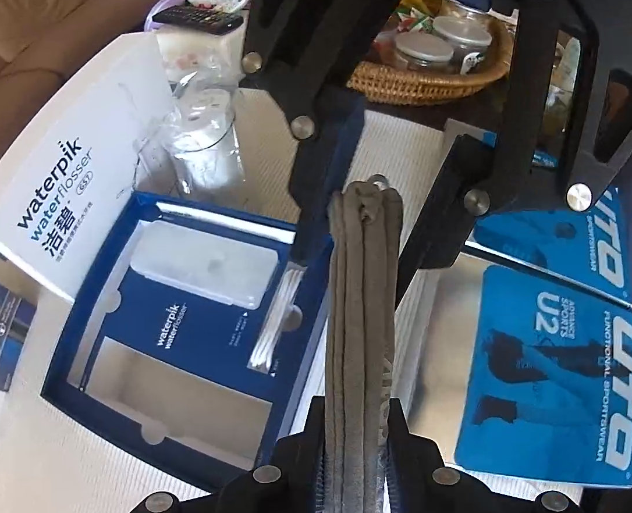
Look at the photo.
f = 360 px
| camera range to the folded grey fabric pouch at (359,332) (mm) | 94 |
| line length the white case at (205,269) to the white Waterpik lid at (66,170) (mm) | 134 |
| the crumpled plastic bag at (199,123) depth from viewpoint (mm) | 242 |
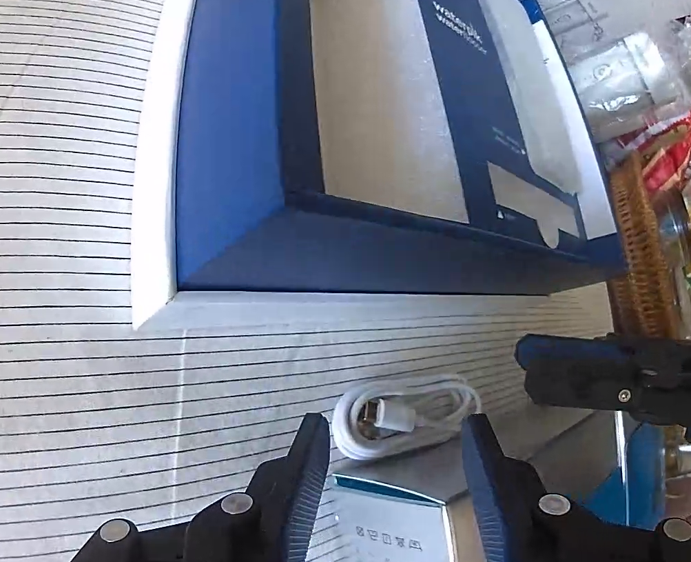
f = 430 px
| camera range to the white case at (534,87) (mm) | 168 |
| line length the surface at (188,58) to the surface at (214,387) (mm) | 97 |
| the open blue Waterpik box at (241,143) depth from viewpoint (mm) | 65 |
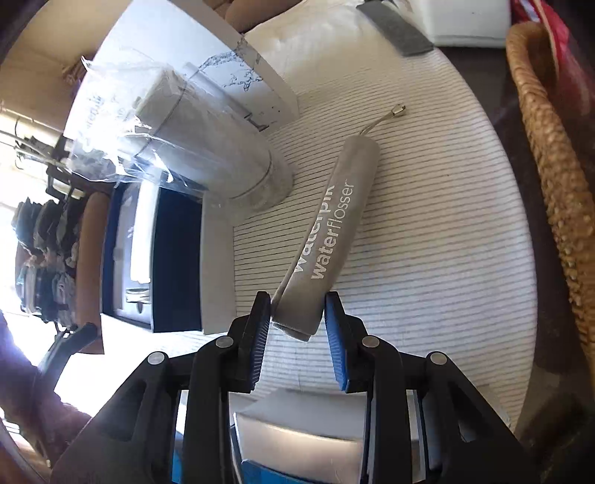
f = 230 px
| camera range to the surface at (297,246) (mm) | 154 |
| line length the striped mat at (427,231) to the grey pouch at (327,238) (mm) | 58 |
| the striped mat at (427,231) depth from viewpoint (mm) | 113 |
